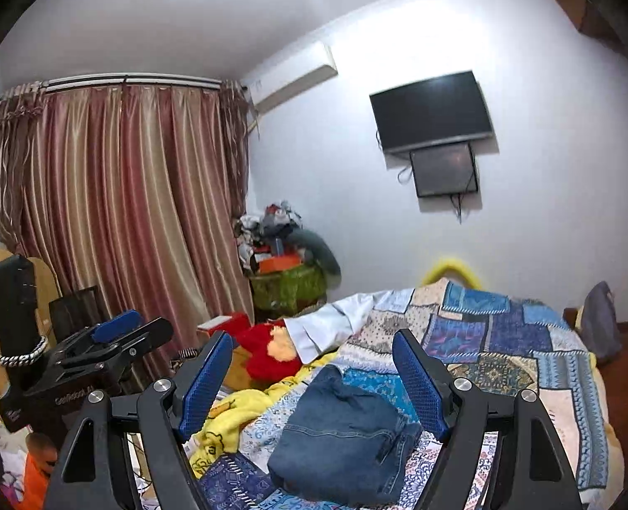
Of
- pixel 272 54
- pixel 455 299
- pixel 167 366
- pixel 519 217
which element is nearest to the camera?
pixel 455 299

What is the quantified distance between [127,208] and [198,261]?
71.0 centimetres

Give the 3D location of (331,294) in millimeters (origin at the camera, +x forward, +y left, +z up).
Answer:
(2120, -146, -330)

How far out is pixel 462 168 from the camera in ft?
4.059

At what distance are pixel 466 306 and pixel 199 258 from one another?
5.953 ft

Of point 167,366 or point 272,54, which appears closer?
point 167,366

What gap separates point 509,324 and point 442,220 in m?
0.999

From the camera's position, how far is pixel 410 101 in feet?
4.297

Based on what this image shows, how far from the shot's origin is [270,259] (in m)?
1.720

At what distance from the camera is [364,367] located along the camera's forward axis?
631mm

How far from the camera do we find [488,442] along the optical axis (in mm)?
266

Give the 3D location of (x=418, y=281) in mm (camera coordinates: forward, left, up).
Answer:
(1648, -717, -182)

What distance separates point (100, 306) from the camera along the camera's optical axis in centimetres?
124.2

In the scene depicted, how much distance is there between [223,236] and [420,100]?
1.752 metres

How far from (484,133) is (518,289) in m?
0.967

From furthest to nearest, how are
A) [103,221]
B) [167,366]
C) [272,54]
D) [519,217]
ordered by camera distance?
[272,54], [167,366], [103,221], [519,217]

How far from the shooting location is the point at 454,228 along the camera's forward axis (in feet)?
4.646

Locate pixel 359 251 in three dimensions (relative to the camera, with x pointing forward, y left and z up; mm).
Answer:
(1878, -339, 25)

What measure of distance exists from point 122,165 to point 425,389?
81.90 inches

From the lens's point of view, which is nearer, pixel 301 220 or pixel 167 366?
pixel 167 366

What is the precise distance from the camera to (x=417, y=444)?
1.159 ft

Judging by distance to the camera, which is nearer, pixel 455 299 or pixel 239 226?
pixel 455 299

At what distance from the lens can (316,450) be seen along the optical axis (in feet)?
1.115
